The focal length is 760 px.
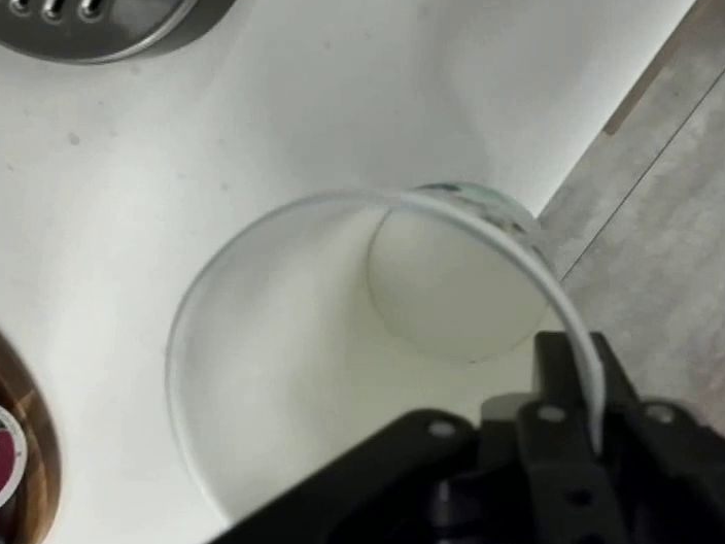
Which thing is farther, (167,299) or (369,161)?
(167,299)

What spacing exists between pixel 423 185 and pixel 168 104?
107 mm

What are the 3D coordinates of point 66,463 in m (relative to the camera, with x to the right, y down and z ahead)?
(-0.146, 0.095, 0.385)

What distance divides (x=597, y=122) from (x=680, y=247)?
0.922 meters

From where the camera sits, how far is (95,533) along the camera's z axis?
398mm

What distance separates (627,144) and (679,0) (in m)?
0.873

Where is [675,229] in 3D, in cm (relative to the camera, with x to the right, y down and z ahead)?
(46.8, -6.4, 110.2)

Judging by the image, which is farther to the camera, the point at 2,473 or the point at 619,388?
the point at 2,473

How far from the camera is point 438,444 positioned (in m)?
0.114

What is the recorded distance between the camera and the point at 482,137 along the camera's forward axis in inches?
11.25

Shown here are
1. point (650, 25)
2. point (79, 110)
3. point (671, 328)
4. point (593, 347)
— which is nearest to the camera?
point (593, 347)

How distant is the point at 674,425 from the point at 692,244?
1082 mm

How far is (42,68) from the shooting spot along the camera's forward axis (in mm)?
317

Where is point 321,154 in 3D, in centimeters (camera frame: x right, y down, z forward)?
(-1.6, -4.6, 30.2)

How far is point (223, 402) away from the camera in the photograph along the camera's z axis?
0.617 ft

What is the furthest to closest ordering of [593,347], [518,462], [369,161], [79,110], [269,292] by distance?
1. [79,110]
2. [369,161]
3. [269,292]
4. [593,347]
5. [518,462]

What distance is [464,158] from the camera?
290 mm

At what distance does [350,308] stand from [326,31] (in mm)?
107

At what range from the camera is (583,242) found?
1141 millimetres

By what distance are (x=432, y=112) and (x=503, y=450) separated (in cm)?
18.8

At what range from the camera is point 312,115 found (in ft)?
0.977

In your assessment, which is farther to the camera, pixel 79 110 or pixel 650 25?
pixel 79 110

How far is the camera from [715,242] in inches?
43.09
